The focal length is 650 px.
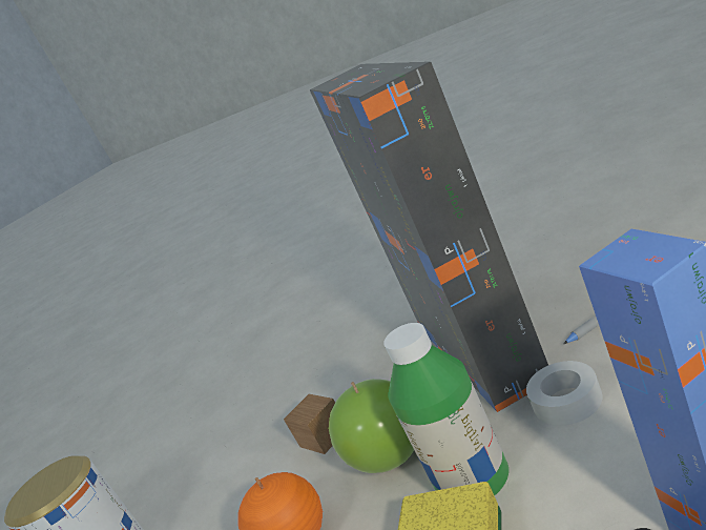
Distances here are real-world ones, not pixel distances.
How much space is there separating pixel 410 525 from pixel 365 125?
27.8cm

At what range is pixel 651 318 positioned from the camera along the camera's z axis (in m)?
0.29

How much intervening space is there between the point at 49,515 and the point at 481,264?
0.38m

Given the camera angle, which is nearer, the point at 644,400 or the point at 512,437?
the point at 644,400

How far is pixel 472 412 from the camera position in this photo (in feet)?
1.47

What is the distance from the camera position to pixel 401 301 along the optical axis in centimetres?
80.4

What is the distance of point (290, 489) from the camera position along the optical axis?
488 mm

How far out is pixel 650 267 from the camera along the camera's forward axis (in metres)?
0.29

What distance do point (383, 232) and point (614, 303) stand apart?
1.112 feet

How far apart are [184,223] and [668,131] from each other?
4.093ft

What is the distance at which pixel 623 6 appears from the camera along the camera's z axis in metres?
1.80

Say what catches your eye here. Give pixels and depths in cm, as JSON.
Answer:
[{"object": "box", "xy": [433, 221], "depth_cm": 48.3}, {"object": "bottle", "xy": [442, 413], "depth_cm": 43.7}, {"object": "block", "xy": [311, 423], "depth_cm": 58.9}]

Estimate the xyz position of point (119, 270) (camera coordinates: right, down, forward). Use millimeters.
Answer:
(-570, 14, 1609)

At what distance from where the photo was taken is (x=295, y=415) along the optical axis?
608mm

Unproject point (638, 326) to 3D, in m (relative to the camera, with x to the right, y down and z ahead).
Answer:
(0.132, 0.028, 0.300)

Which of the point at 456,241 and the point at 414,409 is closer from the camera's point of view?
the point at 414,409

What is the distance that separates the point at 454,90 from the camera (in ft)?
5.84

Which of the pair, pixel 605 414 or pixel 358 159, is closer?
pixel 605 414
